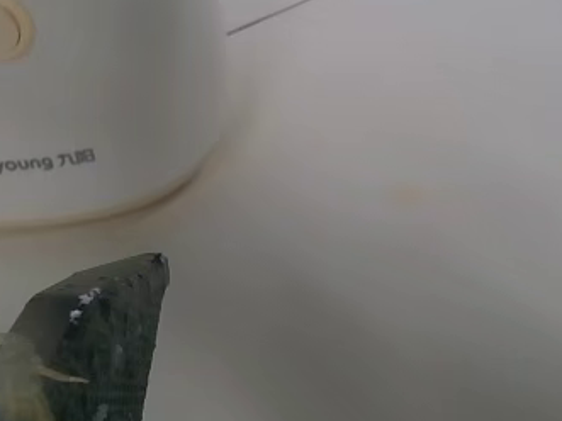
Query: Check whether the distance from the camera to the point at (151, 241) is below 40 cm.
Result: yes
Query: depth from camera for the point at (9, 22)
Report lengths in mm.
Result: That's 177 mm.
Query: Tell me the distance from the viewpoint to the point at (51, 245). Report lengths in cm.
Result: Looks like 22.2 cm.
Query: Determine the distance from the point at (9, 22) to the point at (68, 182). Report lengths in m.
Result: That's roughly 0.053 m.
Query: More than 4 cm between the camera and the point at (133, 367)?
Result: yes
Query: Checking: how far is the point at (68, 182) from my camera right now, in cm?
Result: That's 21.2 cm.
